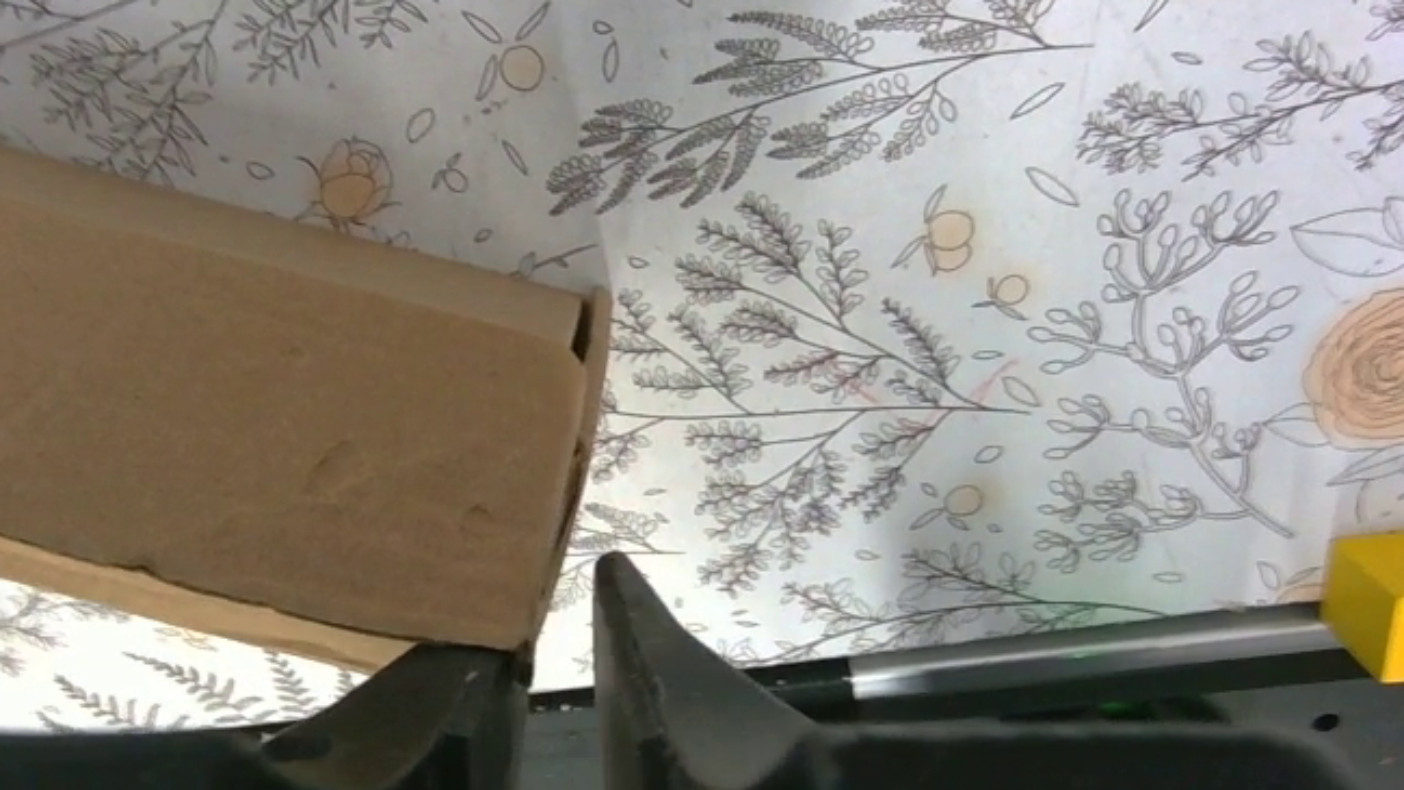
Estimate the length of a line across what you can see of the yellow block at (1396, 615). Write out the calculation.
Actual span ~ 3.6 cm
Edge pixels: (1396, 531), (1396, 682)
Span in pixels = 682 - 531 = 151 px
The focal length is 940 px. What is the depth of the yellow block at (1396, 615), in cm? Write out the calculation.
Distance from the camera = focal length * actual span / span in pixels = 940 * 3.6 / 151 = 22.4 cm
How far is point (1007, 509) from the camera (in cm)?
23.5
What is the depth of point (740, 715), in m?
0.083
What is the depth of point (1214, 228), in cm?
19.9
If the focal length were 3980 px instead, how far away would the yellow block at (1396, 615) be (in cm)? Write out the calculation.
Distance from the camera = focal length * actual span / span in pixels = 3980 * 3.6 / 151 = 94.9 cm
